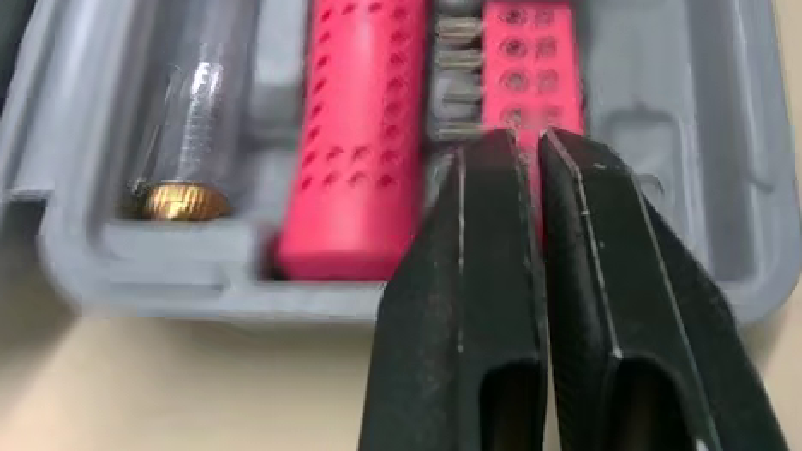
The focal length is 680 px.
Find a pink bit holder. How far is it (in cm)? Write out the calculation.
Pixel: (533, 67)
Edge pixels: (484, 102), (583, 102)
Size in the image = 583 - 484 = 99 px
Actual size: about 1.7 cm
Distance from the camera = focal length * actual size / size in the image = 680 * 1.7 / 99 = 11.7 cm
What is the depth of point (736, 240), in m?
0.112
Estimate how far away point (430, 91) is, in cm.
12.2
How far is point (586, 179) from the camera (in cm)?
7.7
